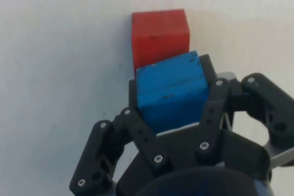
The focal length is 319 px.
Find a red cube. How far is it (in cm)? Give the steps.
Location: (159, 33)
Opposite edges: (132, 45), (189, 41)
Size in pixels = √((189 − 132)² + (45 − 41)²) = 57 px
Actual size ≈ 4.8 cm
Depth = focal length × actual size / size in pixels = 319 × 4.8 / 57 = 26.9 cm
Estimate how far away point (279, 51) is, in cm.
32.7
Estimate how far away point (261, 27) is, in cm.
31.0
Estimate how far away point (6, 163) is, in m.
0.437
